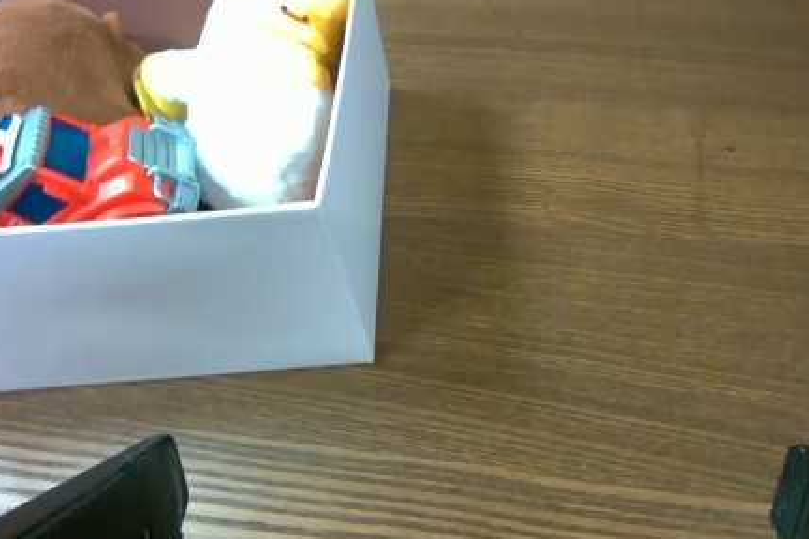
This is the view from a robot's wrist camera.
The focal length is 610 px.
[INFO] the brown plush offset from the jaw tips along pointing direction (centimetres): 19.3
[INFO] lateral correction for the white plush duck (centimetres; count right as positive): -10.1
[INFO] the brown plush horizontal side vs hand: left
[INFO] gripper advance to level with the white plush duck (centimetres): 18.0
